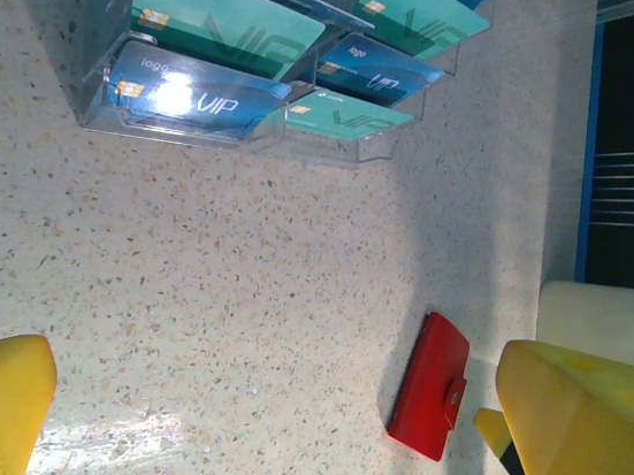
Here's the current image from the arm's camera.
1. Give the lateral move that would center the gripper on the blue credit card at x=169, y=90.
Left: 47 millimeters
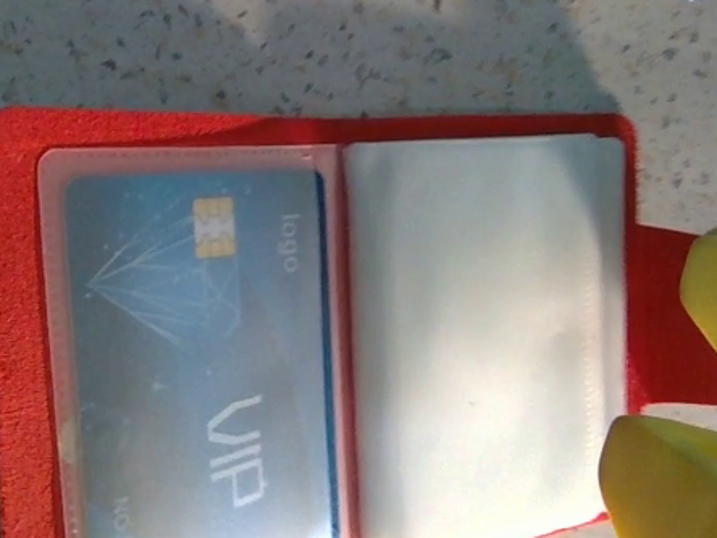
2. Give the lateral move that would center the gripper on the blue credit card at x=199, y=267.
Left: 16 millimeters
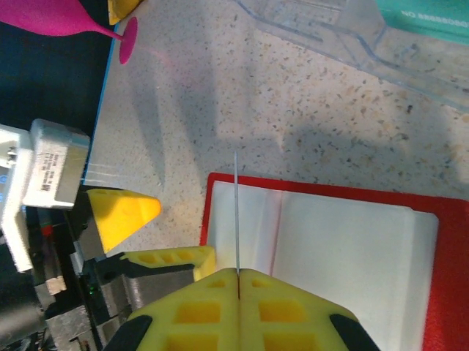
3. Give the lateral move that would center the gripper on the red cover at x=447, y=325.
Right: 72 millimeters
